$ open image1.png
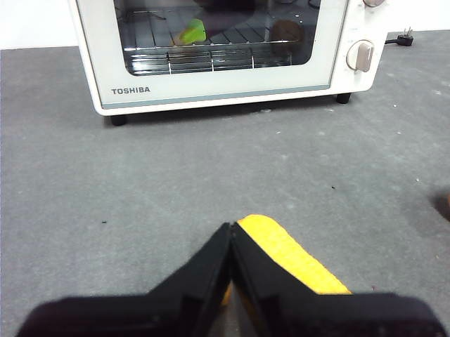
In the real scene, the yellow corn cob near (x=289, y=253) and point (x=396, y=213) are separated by 14.5 centimetres, point to point.
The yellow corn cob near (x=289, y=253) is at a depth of 21.0 centimetres.
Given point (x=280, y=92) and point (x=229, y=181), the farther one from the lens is point (x=280, y=92).
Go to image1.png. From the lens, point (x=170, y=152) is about 36.4 centimetres away.
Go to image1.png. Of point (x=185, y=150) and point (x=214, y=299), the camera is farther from point (x=185, y=150).
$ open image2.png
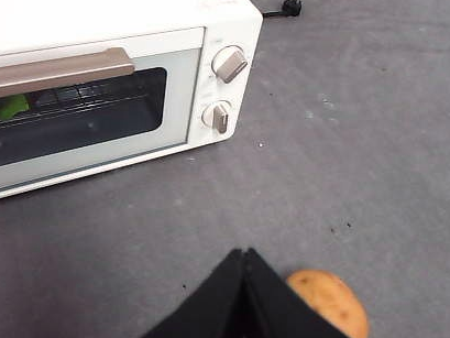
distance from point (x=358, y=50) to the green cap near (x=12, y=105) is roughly 58.9 centimetres
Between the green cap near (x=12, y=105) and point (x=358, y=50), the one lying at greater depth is point (x=358, y=50).
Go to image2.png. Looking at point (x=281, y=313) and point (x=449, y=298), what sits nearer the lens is point (x=281, y=313).
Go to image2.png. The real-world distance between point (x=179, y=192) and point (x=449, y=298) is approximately 32.8 centimetres.
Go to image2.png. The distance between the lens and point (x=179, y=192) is 58.8 centimetres.
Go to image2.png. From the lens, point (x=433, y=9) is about 99.2 centimetres away.
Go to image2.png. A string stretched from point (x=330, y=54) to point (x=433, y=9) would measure 32.0 centimetres.
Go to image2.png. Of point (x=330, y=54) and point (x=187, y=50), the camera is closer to point (x=187, y=50).
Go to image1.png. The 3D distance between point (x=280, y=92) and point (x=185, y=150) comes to 14.9 centimetres.
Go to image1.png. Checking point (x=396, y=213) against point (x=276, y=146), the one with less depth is point (x=396, y=213).
